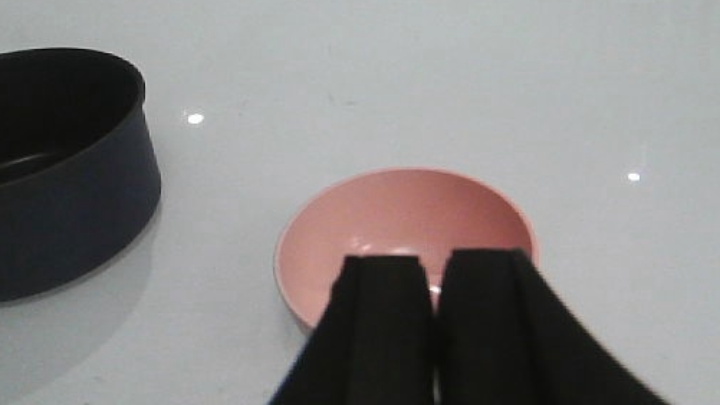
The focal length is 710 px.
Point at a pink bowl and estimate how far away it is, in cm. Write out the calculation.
Pixel: (394, 214)
Endpoints: (275, 266), (517, 208)
Size in pixels = sqrt((517 - 275)^2 + (266 - 208)^2) = 249 px
True size ≈ 13.3 cm
Depth = focal length * true size / size in pixels = 710 * 13.3 / 249 = 37.9 cm
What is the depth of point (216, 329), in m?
0.40
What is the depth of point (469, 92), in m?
0.61
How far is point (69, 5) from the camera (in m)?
0.79
